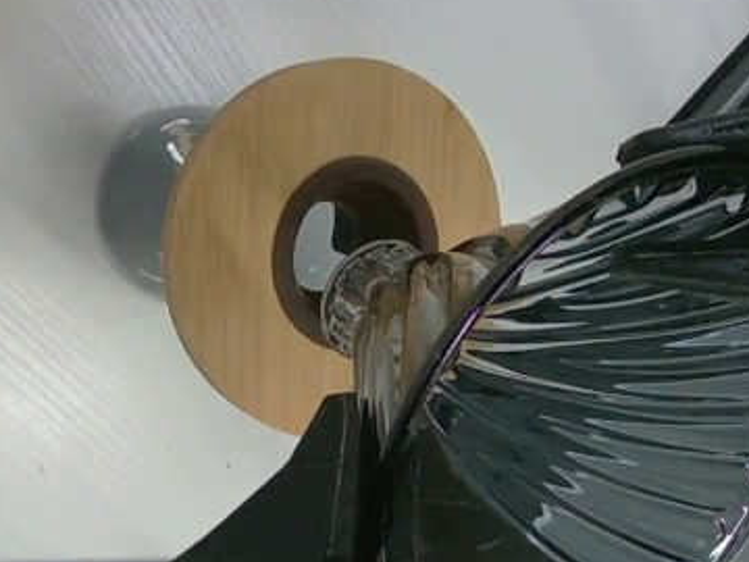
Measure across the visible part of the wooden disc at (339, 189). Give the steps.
Physical span ≈ 11.4 cm
Endpoints: (189, 355), (434, 85)
Apparent span = √((434 - 189)² + (355 - 85)²) = 365 px
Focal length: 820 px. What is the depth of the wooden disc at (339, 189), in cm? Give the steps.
Distance = focal length × physical span / apparent span = 820 × 11.4 / 365 = 25.6 cm
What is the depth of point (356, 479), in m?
0.104
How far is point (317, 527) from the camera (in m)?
0.088
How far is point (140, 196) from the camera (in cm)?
35.5
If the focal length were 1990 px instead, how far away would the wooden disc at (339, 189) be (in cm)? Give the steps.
Distance = focal length × physical span / apparent span = 1990 × 11.4 / 365 = 62.2 cm
